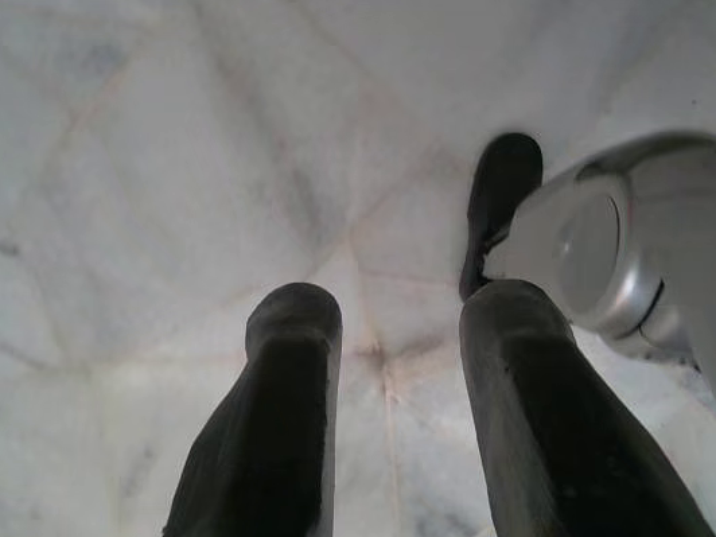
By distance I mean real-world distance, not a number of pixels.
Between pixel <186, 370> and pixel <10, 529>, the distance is 13.3 in.
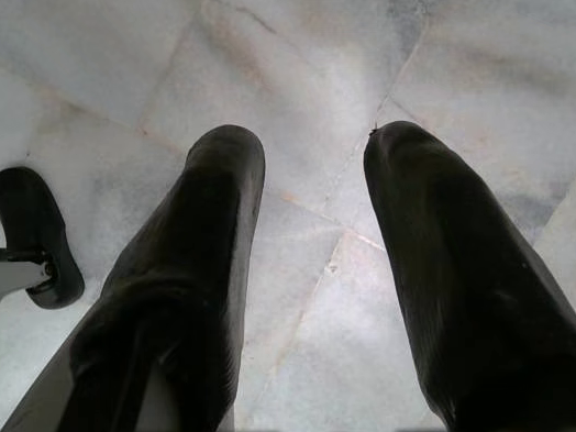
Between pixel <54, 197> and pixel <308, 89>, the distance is 14.7 in.
